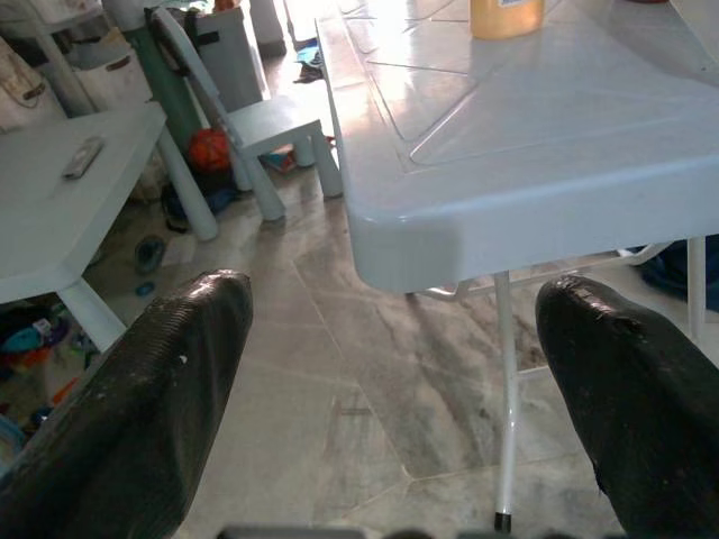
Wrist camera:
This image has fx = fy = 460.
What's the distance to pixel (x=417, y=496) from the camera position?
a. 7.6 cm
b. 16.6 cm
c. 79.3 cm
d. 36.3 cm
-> c
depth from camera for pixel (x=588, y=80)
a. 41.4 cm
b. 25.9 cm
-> b
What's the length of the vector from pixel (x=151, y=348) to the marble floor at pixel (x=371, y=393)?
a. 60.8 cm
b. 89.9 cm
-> b
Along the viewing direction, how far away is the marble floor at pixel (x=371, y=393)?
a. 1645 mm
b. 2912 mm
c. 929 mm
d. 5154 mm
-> c
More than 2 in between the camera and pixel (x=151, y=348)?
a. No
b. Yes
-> b
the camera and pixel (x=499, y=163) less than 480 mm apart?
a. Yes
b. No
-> a
